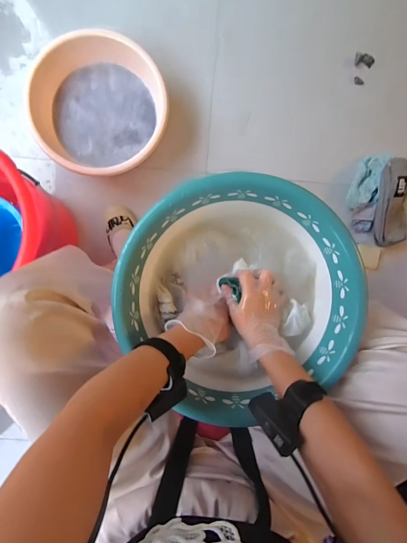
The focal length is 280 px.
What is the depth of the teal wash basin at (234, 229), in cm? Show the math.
Opposite edges: (112, 299), (367, 299)
Physical size ~ 41.9 cm
Size in the image = 367 - 112 = 255 px
Distance = focal length * physical size / size in the image = 280 * 41.9 / 255 = 46.0 cm
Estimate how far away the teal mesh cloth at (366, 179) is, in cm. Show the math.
Opposite edges: (375, 155), (354, 209)
Physical size ~ 15.6 cm
Size in the image = sqrt((375 - 354)**2 + (209 - 155)**2) = 58 px
Distance = focal length * physical size / size in the image = 280 * 15.6 / 58 = 75.3 cm
